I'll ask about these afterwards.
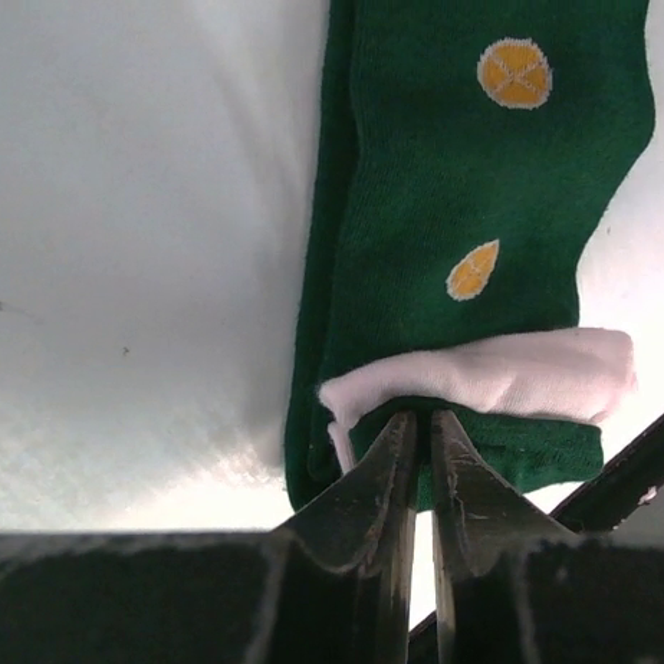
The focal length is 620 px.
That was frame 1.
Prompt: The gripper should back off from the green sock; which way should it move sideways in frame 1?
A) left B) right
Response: A

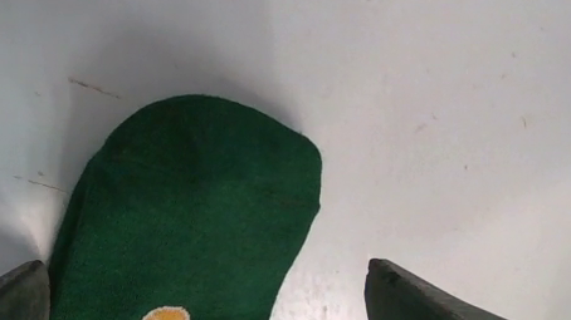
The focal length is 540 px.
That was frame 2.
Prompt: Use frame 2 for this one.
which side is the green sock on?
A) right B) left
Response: B

